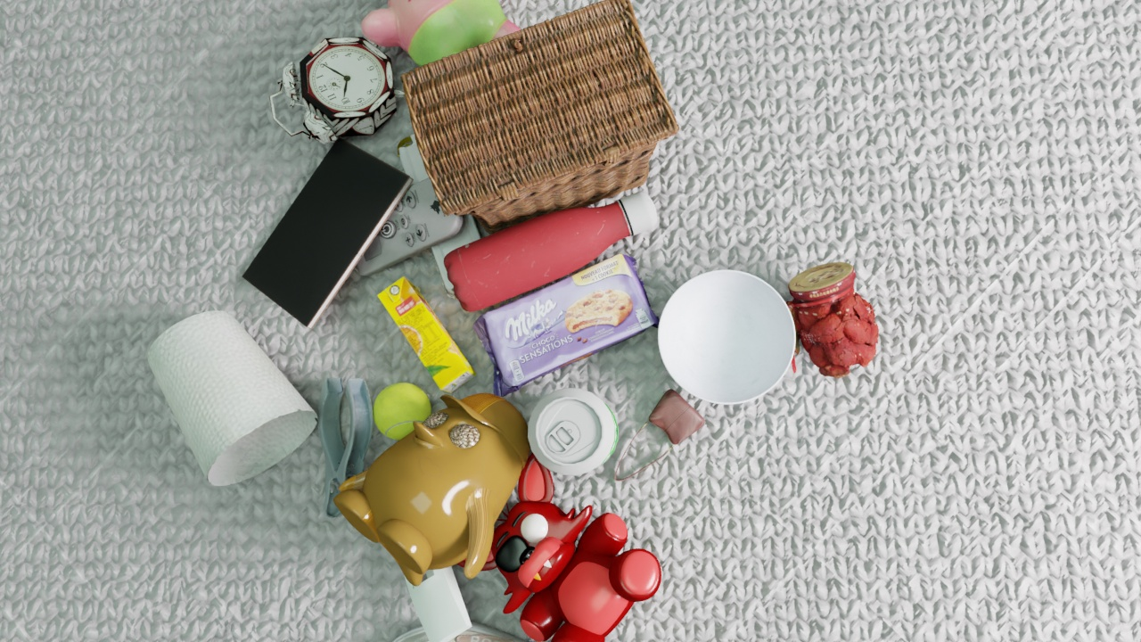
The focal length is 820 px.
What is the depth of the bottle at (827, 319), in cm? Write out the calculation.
Edges: (815, 266), (862, 366)
True span ~ 12.0 cm
Span in the image = sqrt((862 - 815)**2 + (366 - 266)**2) = 110 px
Depth = focal length * true span / span in the image = 820 * 12.0 / 110 = 89.5 cm
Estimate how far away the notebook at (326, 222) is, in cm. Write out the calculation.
Edges: (377, 157), (276, 304)
True span ~ 21.2 cm
Span in the image = sqrt((377 - 276)**2 + (304 - 157)**2) = 178 px
Depth = focal length * true span / span in the image = 820 * 21.2 / 178 = 97.7 cm
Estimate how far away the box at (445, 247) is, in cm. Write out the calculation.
Edges: (399, 141), (453, 294)
True span ~ 19.3 cm
Span in the image = sqrt((453 - 399)**2 + (294 - 141)**2) = 162 px
Depth = focal length * true span / span in the image = 820 * 19.3 / 162 = 97.7 cm
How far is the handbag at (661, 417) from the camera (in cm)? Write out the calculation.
Edges: (614, 479), (690, 404)
True span ~ 12.0 cm
Span in the image = sqrt((690 - 614)**2 + (479 - 404)**2) = 107 px
Depth = focal length * true span / span in the image = 820 * 12.0 / 107 = 92.0 cm
